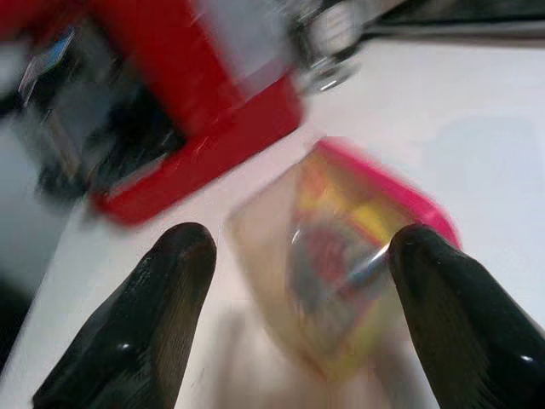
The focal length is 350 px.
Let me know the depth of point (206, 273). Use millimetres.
99 millimetres

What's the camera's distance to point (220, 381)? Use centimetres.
18.0 centimetres

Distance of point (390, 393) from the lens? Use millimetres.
130 millimetres

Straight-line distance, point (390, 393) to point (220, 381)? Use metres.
0.091 metres

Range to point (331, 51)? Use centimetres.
44.1 centimetres

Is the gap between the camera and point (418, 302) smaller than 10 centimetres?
yep

